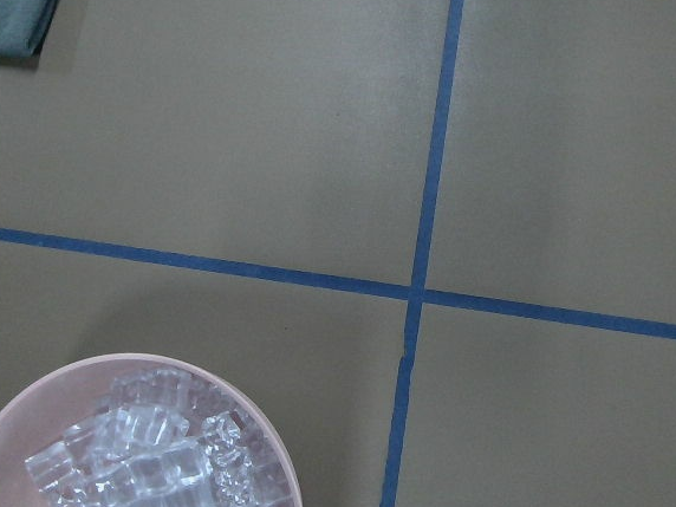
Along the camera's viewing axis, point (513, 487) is 37 centimeters out.
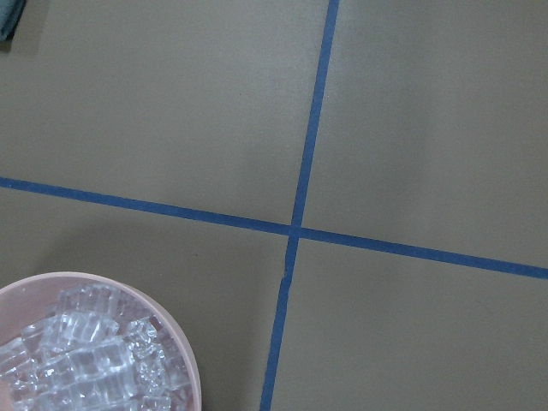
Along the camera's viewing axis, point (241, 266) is 38 centimeters out.
